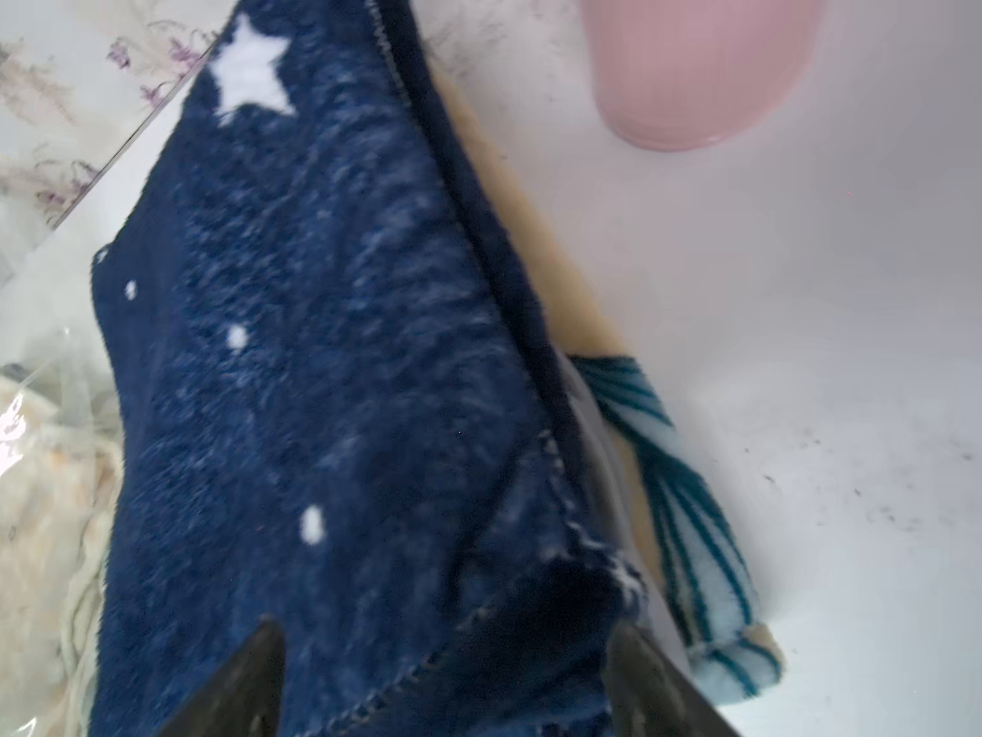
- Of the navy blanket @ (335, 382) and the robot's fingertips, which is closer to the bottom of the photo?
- The robot's fingertips are nearer the bottom of the photo than the navy blanket @ (335, 382).
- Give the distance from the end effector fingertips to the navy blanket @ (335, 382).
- Close to 3.4 in.
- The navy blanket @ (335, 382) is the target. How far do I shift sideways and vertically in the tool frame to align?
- Shift 1.4 in left and 0.9 in up.
